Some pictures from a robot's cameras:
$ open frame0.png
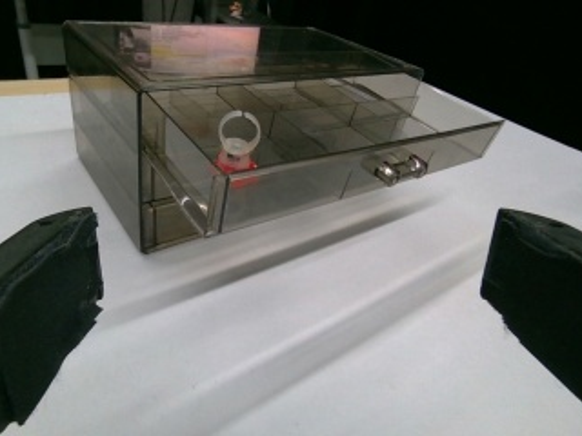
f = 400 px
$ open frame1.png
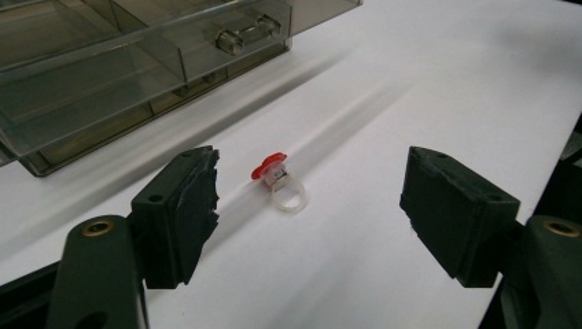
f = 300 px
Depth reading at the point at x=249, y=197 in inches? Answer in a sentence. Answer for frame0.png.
The picture puts the point at x=249, y=197 at a depth of 6.3 in.
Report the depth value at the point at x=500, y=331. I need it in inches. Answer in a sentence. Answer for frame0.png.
The picture puts the point at x=500, y=331 at a depth of 9.9 in.
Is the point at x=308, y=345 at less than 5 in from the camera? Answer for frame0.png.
no
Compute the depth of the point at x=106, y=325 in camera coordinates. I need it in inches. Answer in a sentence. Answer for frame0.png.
Looking through the camera, the point at x=106, y=325 is about 7.6 in away.
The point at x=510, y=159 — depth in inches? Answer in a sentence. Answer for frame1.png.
The range from the camera to the point at x=510, y=159 is 8.3 in.
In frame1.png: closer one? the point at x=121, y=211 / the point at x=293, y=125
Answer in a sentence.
The point at x=121, y=211 and the point at x=293, y=125 differ in depth, and the closer of them is the point at x=121, y=211.
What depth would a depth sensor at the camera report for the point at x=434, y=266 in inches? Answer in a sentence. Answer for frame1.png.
The camera's distance to the point at x=434, y=266 comes out to 6.2 in.
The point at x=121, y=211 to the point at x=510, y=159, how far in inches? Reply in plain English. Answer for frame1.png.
Straight-line distance, the point at x=121, y=211 to the point at x=510, y=159: 10.2 in.
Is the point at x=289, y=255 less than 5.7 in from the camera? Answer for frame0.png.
no
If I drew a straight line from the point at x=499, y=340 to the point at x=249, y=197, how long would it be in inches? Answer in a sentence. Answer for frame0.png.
A string stretched from the point at x=499, y=340 to the point at x=249, y=197 would measure 7.3 in.
